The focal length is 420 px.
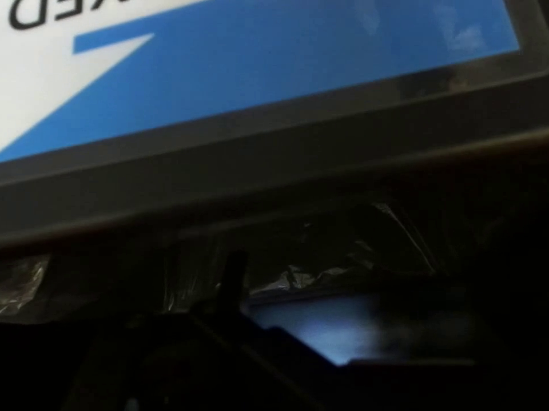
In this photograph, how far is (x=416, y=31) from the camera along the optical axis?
4.09 inches

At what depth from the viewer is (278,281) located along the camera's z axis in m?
0.488

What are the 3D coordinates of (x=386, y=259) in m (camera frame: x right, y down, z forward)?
(0.124, 0.060, 0.463)

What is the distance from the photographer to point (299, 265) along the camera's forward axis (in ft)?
1.594

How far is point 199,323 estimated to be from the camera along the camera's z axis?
104mm

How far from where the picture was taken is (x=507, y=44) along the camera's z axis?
0.097 metres

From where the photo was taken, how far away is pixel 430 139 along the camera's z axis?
9.6cm

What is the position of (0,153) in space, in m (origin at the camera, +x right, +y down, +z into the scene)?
(-0.080, -0.015, 0.125)

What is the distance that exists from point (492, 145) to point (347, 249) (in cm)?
38.8

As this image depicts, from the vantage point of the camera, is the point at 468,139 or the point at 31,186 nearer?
the point at 468,139

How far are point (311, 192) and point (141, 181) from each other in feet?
0.147

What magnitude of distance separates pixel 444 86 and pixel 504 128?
16 millimetres

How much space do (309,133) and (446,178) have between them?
36mm

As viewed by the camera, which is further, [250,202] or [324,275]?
[324,275]

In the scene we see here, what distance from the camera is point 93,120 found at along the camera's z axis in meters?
0.120

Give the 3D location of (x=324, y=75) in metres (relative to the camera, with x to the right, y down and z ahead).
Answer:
(0.013, -0.033, 0.106)

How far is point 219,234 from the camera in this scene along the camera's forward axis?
0.511 meters

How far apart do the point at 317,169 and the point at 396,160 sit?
1.9 cm

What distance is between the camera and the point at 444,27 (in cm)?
10.2

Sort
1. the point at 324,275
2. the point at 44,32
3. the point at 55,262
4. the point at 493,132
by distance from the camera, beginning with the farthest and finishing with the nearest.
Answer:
the point at 324,275 > the point at 55,262 > the point at 44,32 > the point at 493,132

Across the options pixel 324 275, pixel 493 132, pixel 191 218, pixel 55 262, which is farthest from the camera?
pixel 324 275

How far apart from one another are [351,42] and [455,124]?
3.4 cm

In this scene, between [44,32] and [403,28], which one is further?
[44,32]
